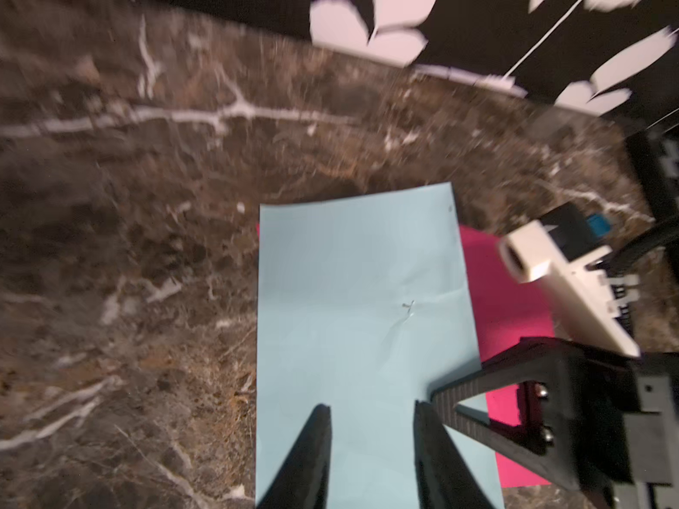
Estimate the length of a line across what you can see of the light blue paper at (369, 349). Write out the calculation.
Actual size ≈ 14.8 cm
Edge pixels: (257, 348), (478, 351)
Apparent size = sqrt((478 - 257)^2 + (351 - 348)^2) = 221 px
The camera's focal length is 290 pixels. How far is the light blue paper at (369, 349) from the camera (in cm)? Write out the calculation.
Distance = focal length * actual size / apparent size = 290 * 14.8 / 221 = 19.4 cm
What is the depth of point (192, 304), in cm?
19.3
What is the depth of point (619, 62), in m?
0.411
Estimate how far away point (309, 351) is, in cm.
20.8
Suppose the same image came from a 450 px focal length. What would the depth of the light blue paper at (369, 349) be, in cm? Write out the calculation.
Distance = focal length * actual size / apparent size = 450 * 14.8 / 221 = 30.1 cm
